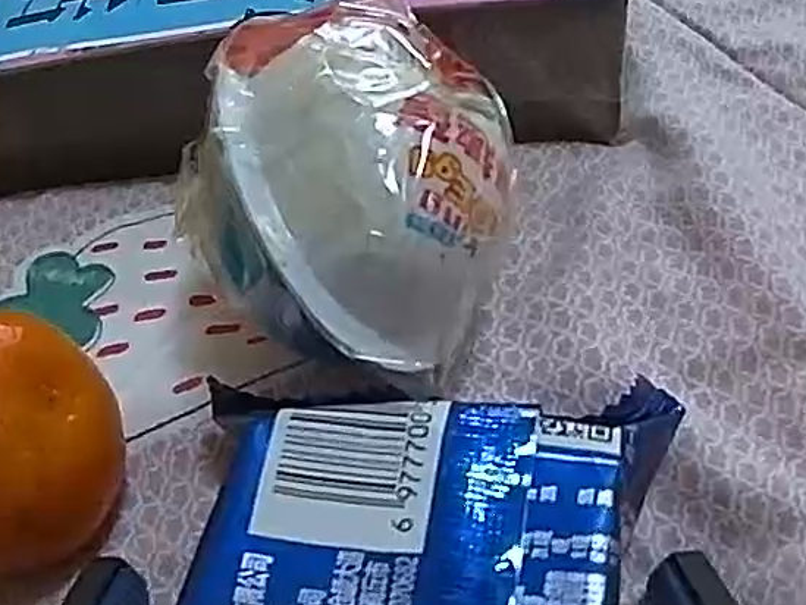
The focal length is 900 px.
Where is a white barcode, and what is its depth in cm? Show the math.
Pixel: (348, 477)
Endpoints: (265, 457), (434, 482)
Apparent size = sqrt((434 - 265)**2 + (482 - 457)**2) = 171 px
True size ~ 2.0 cm
Depth = focal length * true size / apparent size = 900 * 2.0 / 171 = 10.5 cm
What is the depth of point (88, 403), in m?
0.124
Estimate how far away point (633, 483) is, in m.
0.120
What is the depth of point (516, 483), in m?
0.102
